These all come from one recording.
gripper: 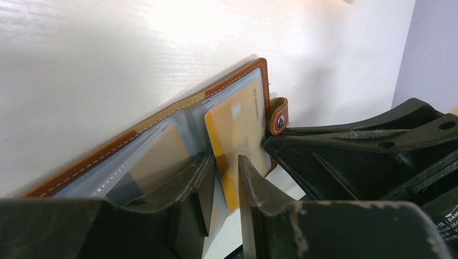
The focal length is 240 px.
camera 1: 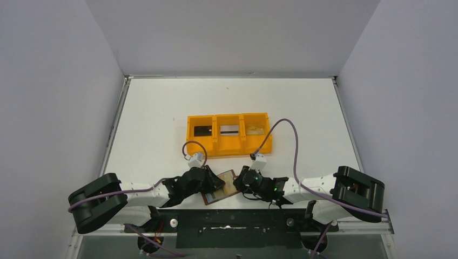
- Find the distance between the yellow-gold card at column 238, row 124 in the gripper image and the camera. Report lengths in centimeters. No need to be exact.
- Maybe 16 cm.
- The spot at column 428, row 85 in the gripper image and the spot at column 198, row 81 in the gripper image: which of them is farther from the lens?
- The spot at column 428, row 85 in the gripper image sits farther back.
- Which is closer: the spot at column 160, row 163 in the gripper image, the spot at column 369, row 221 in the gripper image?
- The spot at column 369, row 221 in the gripper image sits closer.
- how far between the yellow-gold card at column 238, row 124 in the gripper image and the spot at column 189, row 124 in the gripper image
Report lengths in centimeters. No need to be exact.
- 4 cm
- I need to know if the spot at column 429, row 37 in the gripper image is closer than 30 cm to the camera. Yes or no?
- no
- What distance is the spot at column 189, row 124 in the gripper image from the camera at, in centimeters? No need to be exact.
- The depth is 13 cm.
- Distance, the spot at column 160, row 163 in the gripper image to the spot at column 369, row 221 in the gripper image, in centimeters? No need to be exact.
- Around 11 cm, point to point.
